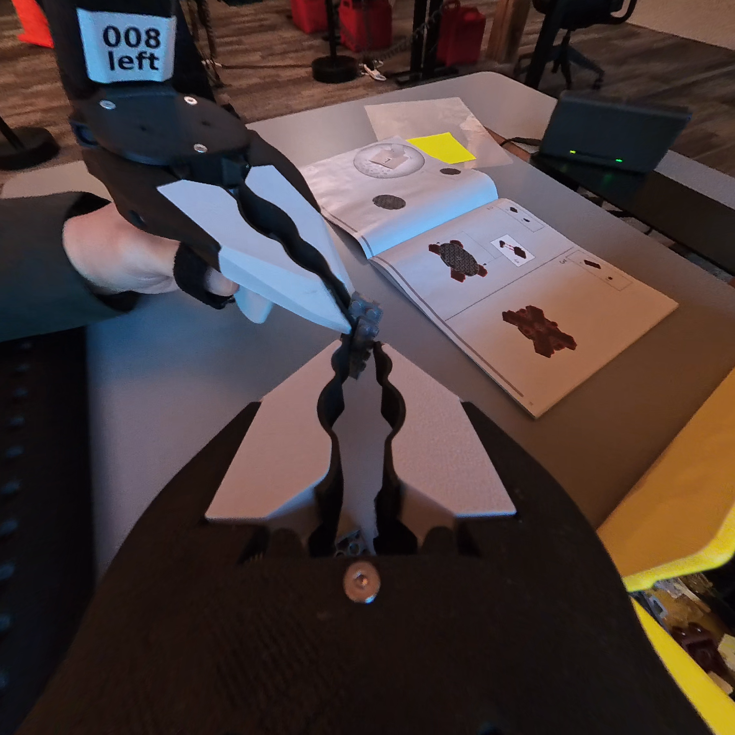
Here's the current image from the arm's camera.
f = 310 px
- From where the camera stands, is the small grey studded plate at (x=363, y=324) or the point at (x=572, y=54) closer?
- The small grey studded plate at (x=363, y=324).
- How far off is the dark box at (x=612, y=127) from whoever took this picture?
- 34.5 cm.
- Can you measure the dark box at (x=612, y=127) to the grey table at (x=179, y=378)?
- 50.9 cm.
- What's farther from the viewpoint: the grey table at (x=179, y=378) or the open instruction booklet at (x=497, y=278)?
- The open instruction booklet.
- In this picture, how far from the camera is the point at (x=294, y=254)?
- 15.8 cm.
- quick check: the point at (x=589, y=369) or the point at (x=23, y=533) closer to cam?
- The point at (x=23, y=533).
